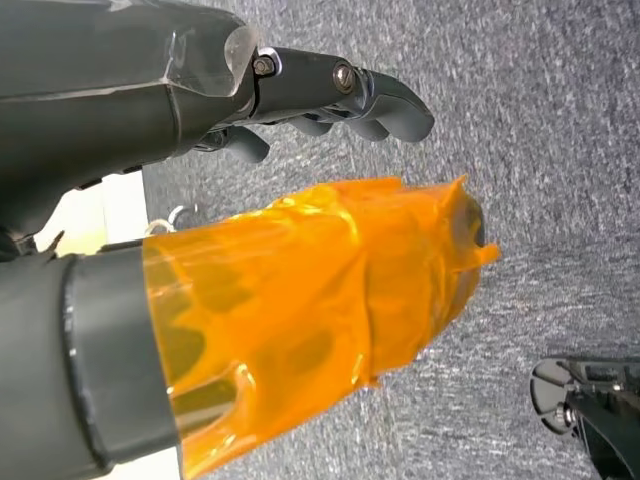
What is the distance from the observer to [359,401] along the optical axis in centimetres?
77.4

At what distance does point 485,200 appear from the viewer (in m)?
0.605

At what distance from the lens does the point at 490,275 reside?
603 mm

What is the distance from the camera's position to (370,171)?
74.6cm
